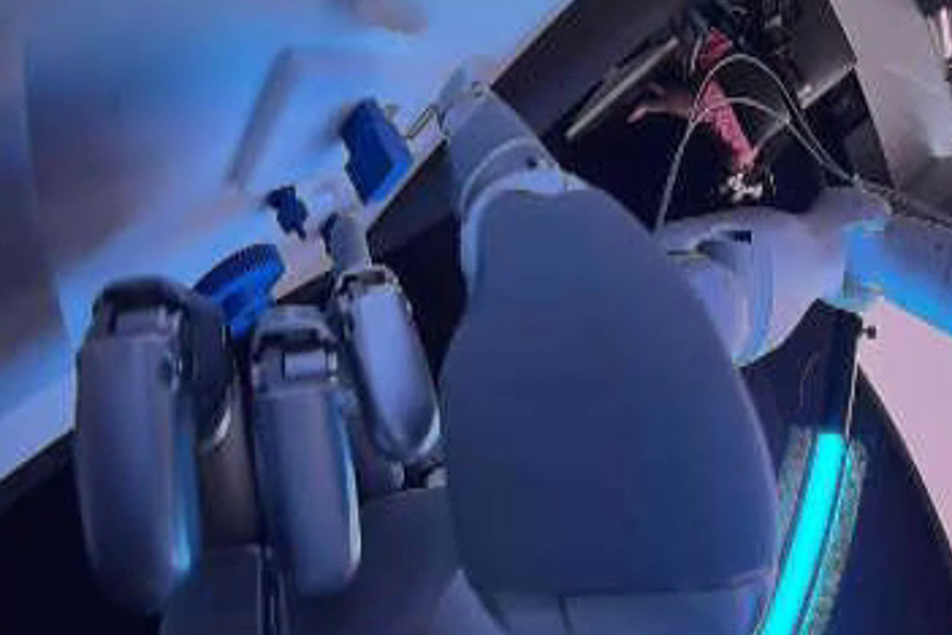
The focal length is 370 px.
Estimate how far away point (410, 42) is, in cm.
12.1
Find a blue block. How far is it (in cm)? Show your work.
Location: (378, 156)
Edge pixels: (348, 162), (401, 136)
Apparent size = sqrt((401 - 348)^2 + (162 - 136)^2) = 59 px
Physical size: about 2.2 cm
Depth = focal length * physical size / apparent size = 370 * 2.2 / 59 = 13.8 cm
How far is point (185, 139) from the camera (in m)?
0.082
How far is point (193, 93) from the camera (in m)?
0.074
